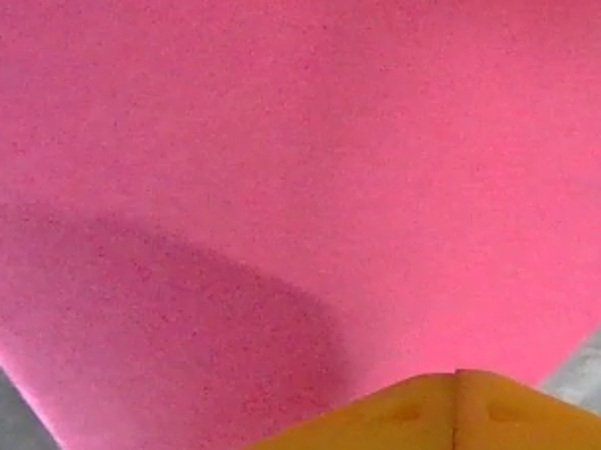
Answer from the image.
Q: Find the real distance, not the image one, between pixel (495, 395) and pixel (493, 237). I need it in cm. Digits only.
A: 3.4
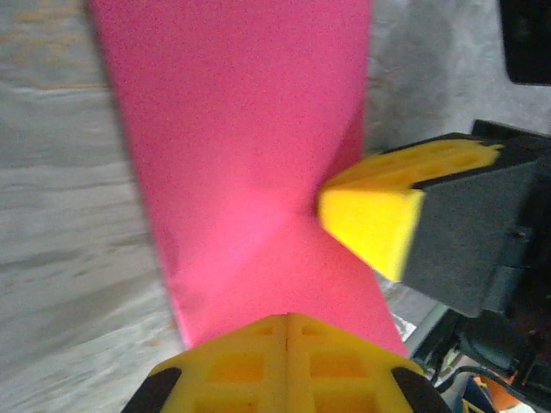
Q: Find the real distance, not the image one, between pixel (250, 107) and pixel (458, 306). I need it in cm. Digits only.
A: 10.1
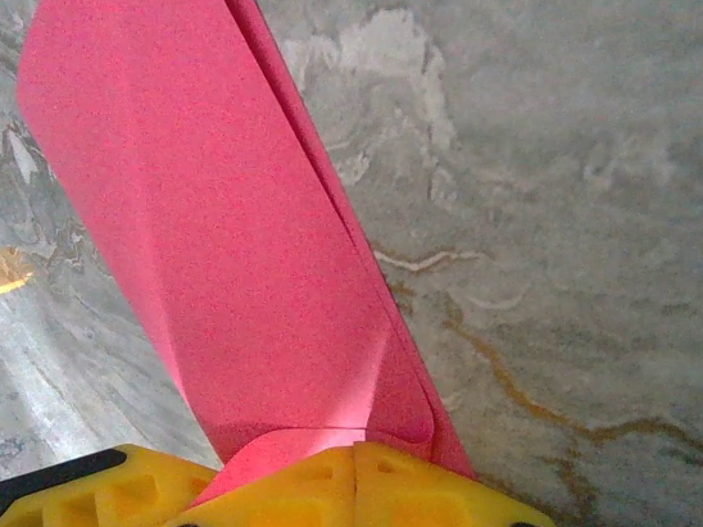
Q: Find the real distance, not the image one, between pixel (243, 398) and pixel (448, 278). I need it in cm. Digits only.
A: 7.1
